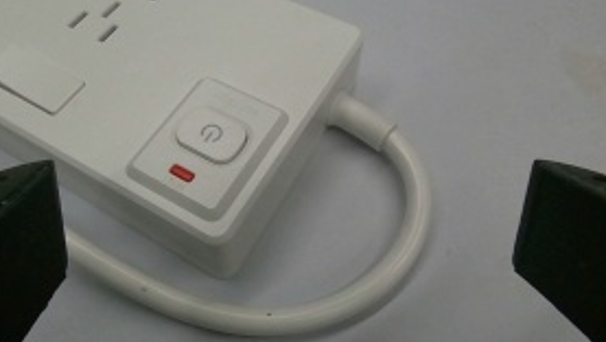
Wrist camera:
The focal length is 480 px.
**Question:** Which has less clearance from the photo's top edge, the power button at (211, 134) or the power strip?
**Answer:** the power strip

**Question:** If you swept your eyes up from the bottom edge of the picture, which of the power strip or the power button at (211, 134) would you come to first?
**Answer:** the power button

